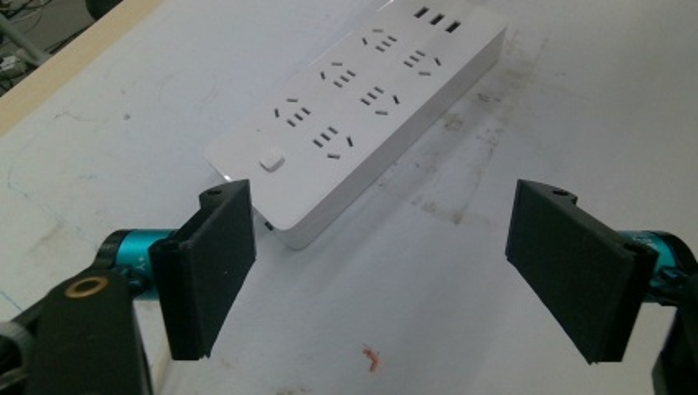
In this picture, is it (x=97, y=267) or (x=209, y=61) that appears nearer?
(x=97, y=267)

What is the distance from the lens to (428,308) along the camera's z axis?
0.606ft

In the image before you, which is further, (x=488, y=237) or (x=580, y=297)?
(x=488, y=237)

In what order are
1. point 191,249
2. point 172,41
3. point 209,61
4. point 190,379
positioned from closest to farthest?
point 191,249 < point 190,379 < point 209,61 < point 172,41

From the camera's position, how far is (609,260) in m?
0.071

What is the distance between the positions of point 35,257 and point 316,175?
7.94 inches

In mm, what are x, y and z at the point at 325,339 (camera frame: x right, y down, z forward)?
(-11, 74, 183)

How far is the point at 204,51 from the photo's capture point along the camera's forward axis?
322 millimetres

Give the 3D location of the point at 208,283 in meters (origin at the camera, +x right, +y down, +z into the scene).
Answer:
(-0.031, 0.019, 0.078)

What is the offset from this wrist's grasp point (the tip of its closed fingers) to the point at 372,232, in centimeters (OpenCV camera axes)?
(0.4, 1.5, 9.8)

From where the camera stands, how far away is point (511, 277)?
0.188 m

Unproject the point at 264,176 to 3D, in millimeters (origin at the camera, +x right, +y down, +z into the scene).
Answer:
(-48, -11, 206)

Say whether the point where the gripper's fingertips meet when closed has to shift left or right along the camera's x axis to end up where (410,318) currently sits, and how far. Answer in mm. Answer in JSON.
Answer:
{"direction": "right", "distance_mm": 22}

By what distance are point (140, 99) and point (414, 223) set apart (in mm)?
253

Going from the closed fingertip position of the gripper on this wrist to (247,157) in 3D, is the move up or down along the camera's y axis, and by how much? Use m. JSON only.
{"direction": "up", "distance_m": 0.030}

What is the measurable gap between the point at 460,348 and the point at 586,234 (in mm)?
117

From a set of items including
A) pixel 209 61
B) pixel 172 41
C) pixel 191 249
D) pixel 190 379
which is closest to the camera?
pixel 191 249

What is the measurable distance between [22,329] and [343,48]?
238 mm

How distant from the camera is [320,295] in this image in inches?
7.71

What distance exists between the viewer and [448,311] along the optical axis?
18.3cm

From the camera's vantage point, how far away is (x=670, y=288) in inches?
2.80

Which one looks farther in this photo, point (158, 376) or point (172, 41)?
point (172, 41)

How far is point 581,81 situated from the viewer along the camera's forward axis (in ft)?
0.813

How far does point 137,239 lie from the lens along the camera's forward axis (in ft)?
0.266

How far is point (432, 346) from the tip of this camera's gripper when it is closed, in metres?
0.097

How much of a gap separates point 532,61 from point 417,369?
23.1 cm
